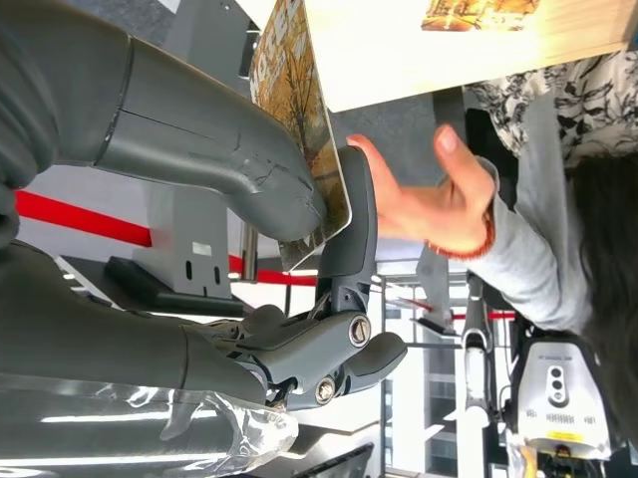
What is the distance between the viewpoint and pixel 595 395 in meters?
1.826

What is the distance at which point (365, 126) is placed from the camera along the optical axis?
281.9cm

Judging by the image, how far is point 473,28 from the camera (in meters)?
0.500

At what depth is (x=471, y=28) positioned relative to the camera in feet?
1.640
